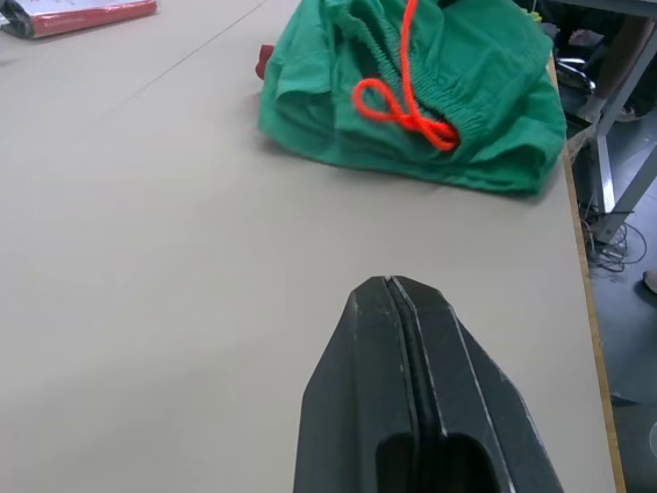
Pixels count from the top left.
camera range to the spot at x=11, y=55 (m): 0.426
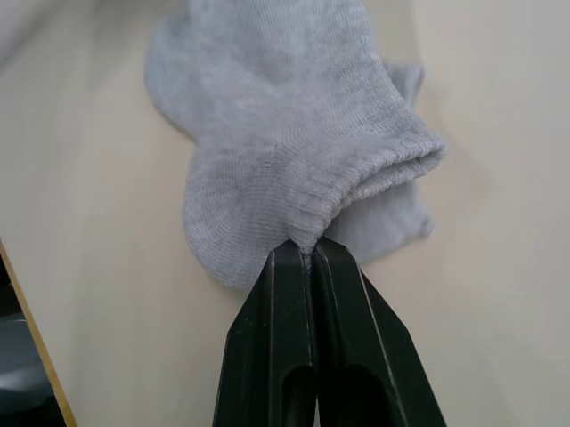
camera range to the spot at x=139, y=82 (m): 0.209
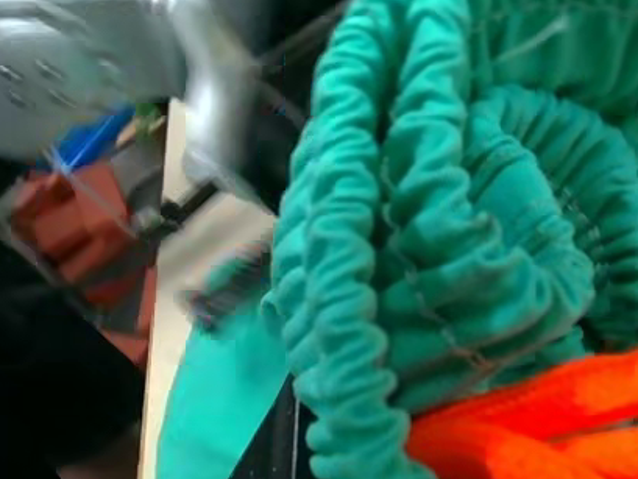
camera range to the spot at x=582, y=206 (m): 0.080
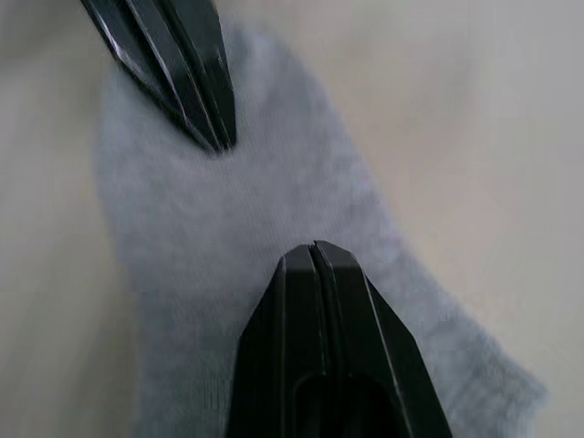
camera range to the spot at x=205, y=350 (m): 0.081
